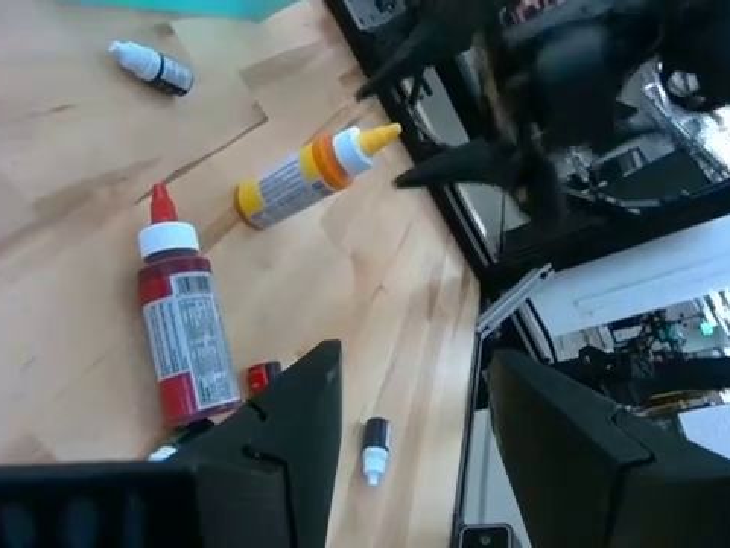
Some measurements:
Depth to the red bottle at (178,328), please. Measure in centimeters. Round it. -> 22 cm
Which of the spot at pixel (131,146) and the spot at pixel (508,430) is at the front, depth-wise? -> the spot at pixel (508,430)
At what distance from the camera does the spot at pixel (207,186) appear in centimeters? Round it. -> 31 cm
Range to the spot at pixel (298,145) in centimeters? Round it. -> 42 cm
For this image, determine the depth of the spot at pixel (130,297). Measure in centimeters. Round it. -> 24 cm
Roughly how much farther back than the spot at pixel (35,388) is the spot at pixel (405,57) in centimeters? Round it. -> 10 cm
